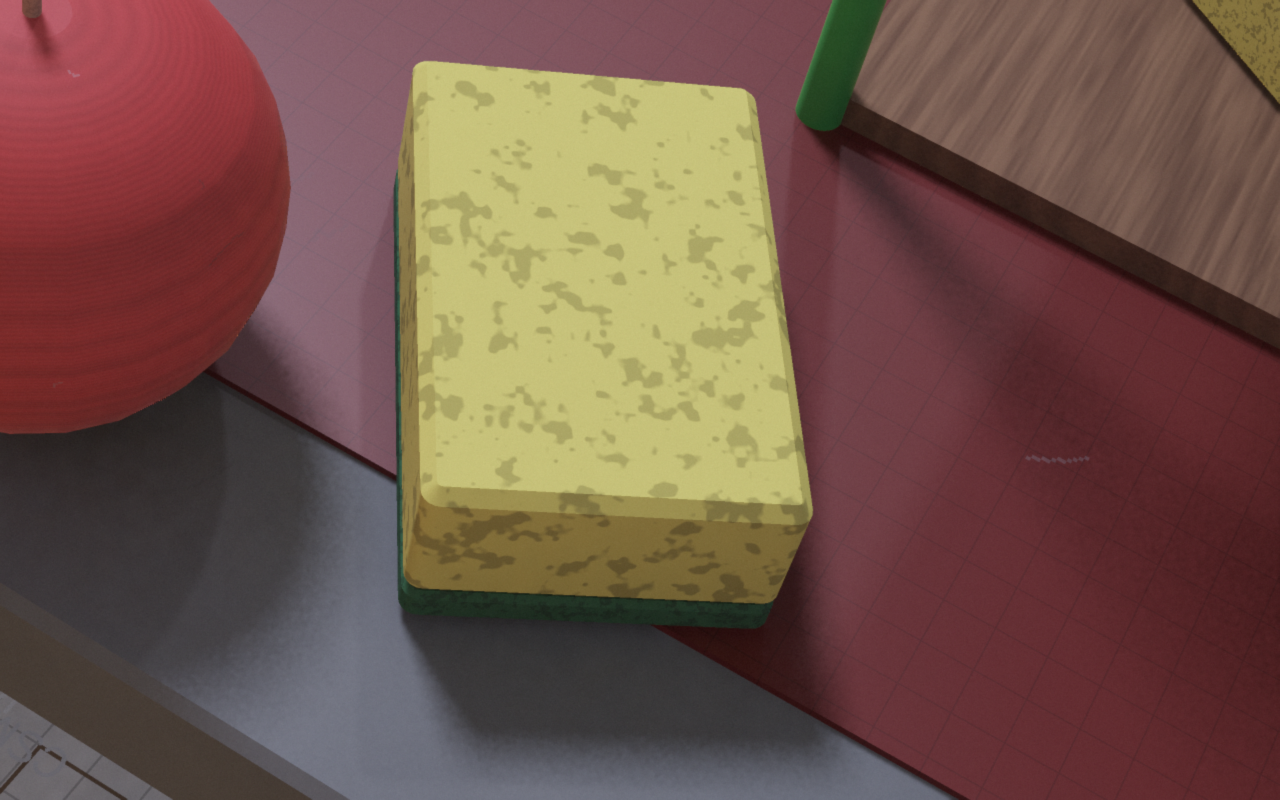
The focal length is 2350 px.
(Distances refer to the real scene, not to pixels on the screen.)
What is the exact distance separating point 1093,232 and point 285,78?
14.2 centimetres

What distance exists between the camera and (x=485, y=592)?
0.338m

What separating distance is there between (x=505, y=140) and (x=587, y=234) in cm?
2.1

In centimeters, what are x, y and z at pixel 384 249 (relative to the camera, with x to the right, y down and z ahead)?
(-4.2, -2.4, 38.2)

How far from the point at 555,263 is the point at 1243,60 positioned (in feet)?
0.532

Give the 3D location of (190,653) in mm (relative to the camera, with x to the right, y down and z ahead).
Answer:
(-63, 36, 332)

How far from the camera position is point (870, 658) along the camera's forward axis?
35.2 cm

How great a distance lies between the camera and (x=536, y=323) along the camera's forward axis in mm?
339

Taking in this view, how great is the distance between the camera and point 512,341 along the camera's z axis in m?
0.336

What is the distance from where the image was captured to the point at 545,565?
33.2 centimetres

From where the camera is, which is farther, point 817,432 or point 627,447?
point 817,432

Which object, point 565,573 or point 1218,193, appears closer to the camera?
point 565,573

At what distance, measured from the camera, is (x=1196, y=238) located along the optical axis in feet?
1.348

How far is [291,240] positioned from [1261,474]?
164 millimetres

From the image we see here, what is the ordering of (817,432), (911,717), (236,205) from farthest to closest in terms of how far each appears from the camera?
(817,432), (911,717), (236,205)

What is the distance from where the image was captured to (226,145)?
12.41 inches

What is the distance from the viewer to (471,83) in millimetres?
366

